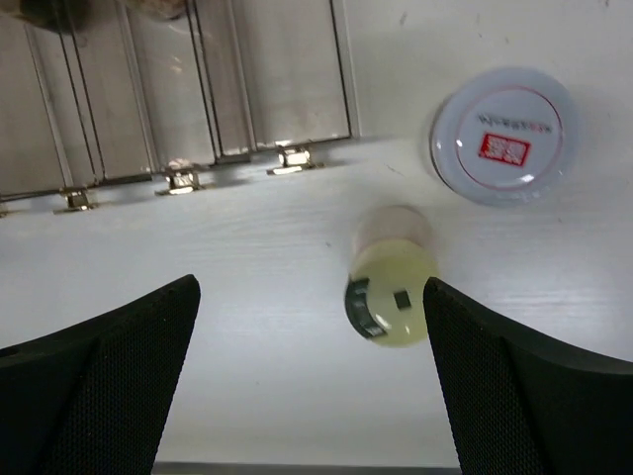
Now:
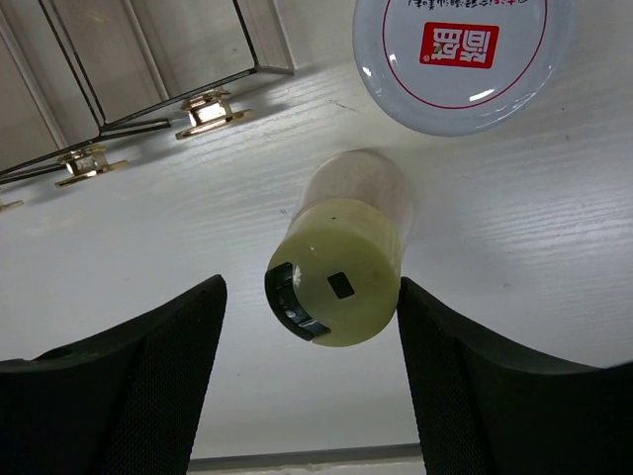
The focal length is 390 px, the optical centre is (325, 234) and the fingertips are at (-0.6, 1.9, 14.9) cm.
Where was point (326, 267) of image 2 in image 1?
[394, 285]
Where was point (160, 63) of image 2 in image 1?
[253, 112]
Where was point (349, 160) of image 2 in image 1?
[395, 212]
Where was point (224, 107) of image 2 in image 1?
[308, 156]
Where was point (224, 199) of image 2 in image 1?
[280, 227]
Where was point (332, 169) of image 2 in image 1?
[380, 217]
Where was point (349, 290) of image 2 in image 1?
[408, 304]
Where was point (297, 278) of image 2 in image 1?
[370, 290]
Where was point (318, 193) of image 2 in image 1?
[377, 233]
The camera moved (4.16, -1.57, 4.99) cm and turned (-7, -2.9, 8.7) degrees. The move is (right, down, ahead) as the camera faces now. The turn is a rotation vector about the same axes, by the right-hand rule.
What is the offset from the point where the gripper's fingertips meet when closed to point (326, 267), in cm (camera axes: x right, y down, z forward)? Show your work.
Match in image 1: (394, 285)
Lens distortion: small
With the camera's turn undone = (394, 285) rotated by (7, 2.9, -8.7) degrees = (417, 225)
Disparity in x = 417 - 326 = 91 px
Pixels from centre = 417 - 325 = 92 px
Depth = (focal length × move right - pixels from centre × move ahead) / disparity = (390 × 4.16 - 92 × 4.99) / 91 = (1622.4 - 459.08) / 91 = 1163.32 / 91 = 12.8 cm
Right of the camera = (x - centre x) × depth / focal length = (326 - 325) × 12.8 / 390 = 0.0 cm
Down from the camera = (y - centre y) × depth / focal length = (267 - 234) × 12.8 / 390 = 1.1 cm
Offset = (right, down, depth) - fingertips = (0.0, 1.1, 12.8) - (-0.6, 1.9, 14.9) = (0.6, -0.8, -2.1) cm
Between the fingers? no
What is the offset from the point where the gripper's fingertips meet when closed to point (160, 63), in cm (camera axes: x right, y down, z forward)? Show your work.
Match in image 1: (253, 112)
Lens distortion: small
With the camera's turn undone = (253, 112) rotated by (7, 2.9, -8.7) degrees = (249, 70)
Disparity in x = 249 - 160 = 89 px
Pixels from centre = 249 - 325 = -76 px
Depth = (focal length × move right - pixels from centre × move ahead) / disparity = (390 × 4.16 - (-76) × 4.99) / 89 = (1622.4 - (-379.24)) / 89 = 2001.64 / 89 = 22.5 cm
Right of the camera ≈ -9.6 cm
Down from the camera ≈ -10.0 cm
Offset = (right, down, depth) - fingertips = (-9.6, -10.0, 22.5) - (-0.6, 1.9, 14.9) = (-9.0, -11.9, 7.6) cm
Between the fingers? no
